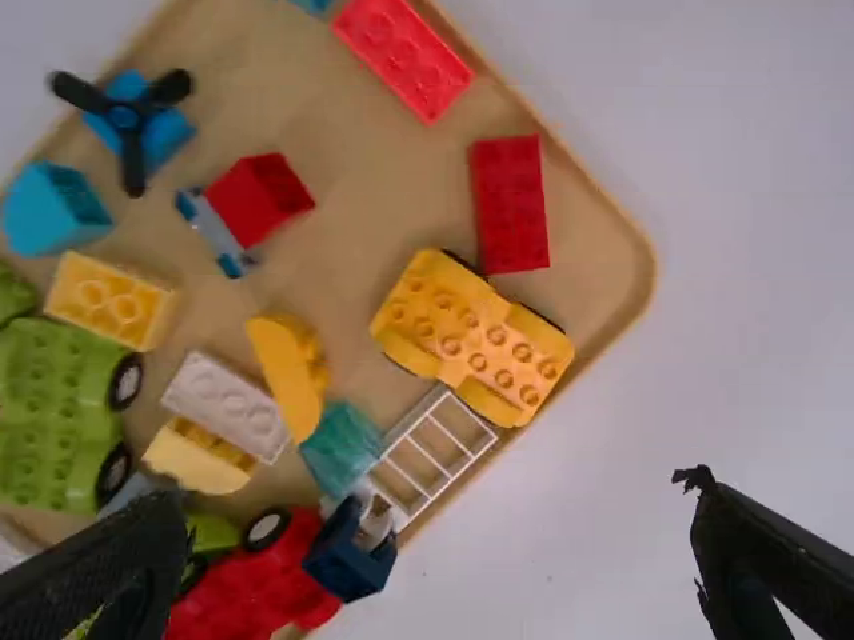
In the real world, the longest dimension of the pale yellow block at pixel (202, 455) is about 4.8 centimetres.
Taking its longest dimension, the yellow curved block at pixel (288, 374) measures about 5.7 centimetres.
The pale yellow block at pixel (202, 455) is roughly 2.6 centimetres across.
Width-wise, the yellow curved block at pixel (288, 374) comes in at 3.0 centimetres.
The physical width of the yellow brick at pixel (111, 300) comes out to 3.3 centimetres.
